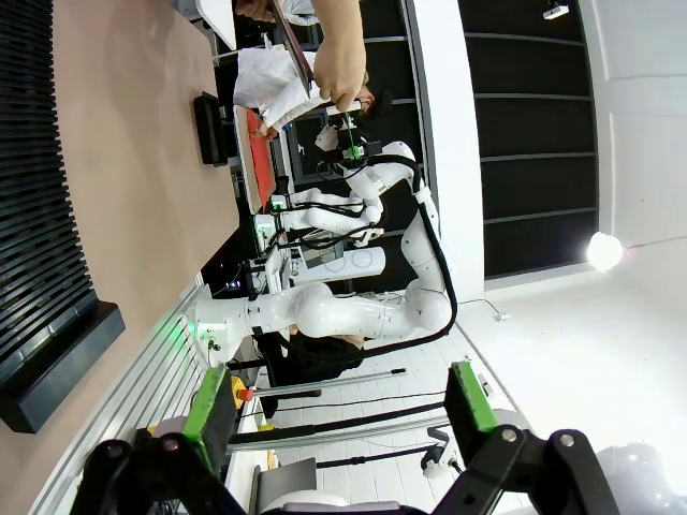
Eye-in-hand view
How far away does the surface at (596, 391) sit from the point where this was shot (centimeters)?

318.2 centimeters.

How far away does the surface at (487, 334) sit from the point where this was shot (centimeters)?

458.4 centimeters.

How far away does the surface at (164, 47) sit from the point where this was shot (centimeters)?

63.7 centimeters.

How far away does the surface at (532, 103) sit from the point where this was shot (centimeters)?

483.1 centimeters.

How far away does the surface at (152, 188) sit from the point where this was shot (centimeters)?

57.4 centimeters.

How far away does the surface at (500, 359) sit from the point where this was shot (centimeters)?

405.1 centimeters.

